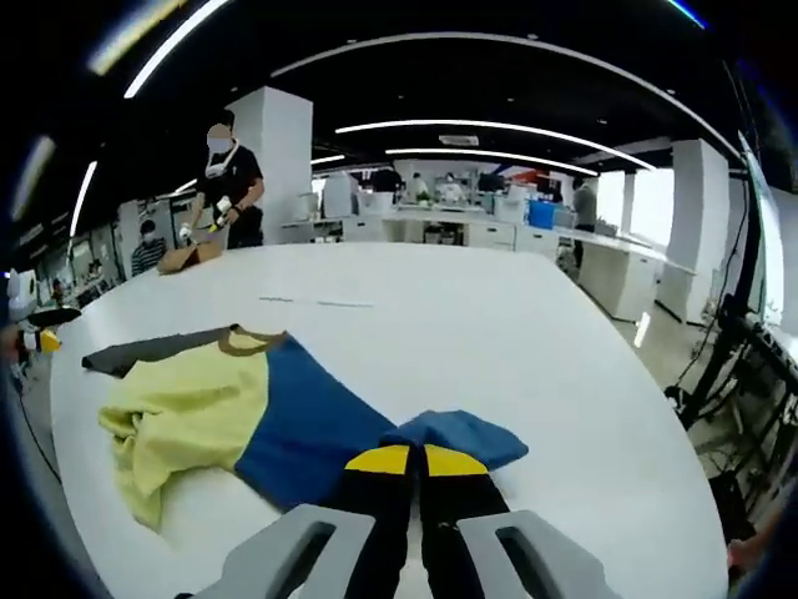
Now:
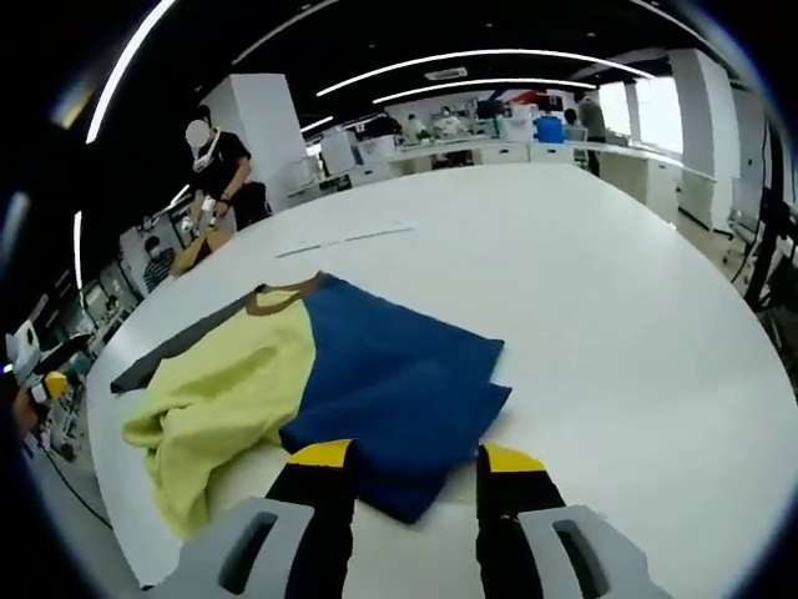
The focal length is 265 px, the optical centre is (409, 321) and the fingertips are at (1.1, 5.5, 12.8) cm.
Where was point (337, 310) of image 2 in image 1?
[291, 372]
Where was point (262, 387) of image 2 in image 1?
[221, 419]
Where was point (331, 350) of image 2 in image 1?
[278, 406]
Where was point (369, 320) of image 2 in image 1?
[313, 388]
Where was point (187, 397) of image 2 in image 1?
[159, 406]
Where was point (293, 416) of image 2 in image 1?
[241, 452]
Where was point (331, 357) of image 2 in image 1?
[277, 412]
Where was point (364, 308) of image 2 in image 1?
[312, 377]
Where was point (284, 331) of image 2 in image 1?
[247, 376]
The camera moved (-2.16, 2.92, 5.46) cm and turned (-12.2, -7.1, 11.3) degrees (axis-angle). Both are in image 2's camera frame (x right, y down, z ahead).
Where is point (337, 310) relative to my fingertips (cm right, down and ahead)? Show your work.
In image 1: (291, 372)
Lens distortion: too large to triangulate
Depth ≈ 25.2 cm
Right of the camera ≈ -7.1 cm
Down from the camera ≈ -1.1 cm
From the fingertips = (right, down, depth) - fingertips = (-7.1, -1.1, 25.2) - (1.1, 5.5, 12.8) = (-8.2, -6.6, 12.4) cm
Between the fingers? no
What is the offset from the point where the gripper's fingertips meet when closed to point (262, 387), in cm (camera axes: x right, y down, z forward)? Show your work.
In image 1: (221, 419)
Lens distortion: too large to triangulate
Depth ≈ 19.1 cm
Right of the camera ≈ -12.3 cm
Down from the camera ≈ 5.5 cm
From the fingertips = (right, down, depth) - fingertips = (-12.3, 5.5, 19.1) - (1.1, 5.5, 12.8) = (-13.4, 0.0, 6.3) cm
Between the fingers? no
